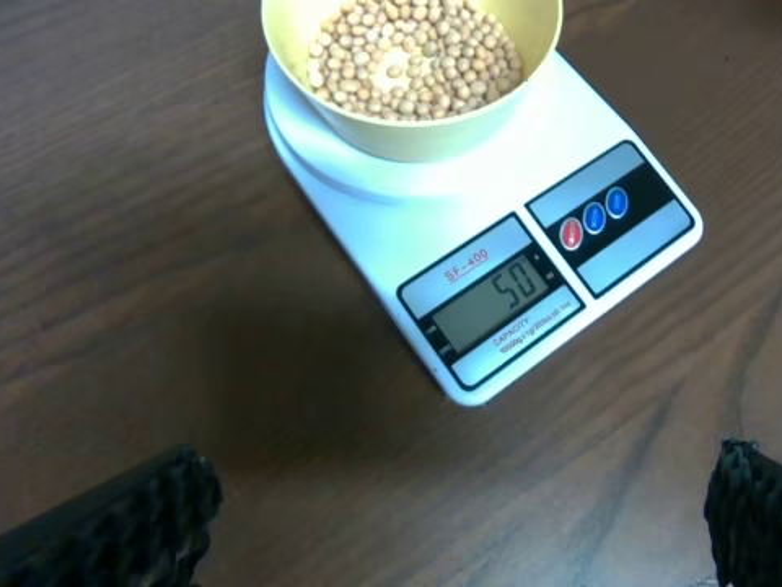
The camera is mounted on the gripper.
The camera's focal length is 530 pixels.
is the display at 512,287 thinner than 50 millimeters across yep
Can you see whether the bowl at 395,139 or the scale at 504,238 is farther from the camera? scale
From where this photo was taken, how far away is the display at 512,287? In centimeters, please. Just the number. 23.9
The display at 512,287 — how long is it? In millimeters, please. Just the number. 51
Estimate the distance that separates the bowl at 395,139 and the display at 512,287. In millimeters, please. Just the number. 82
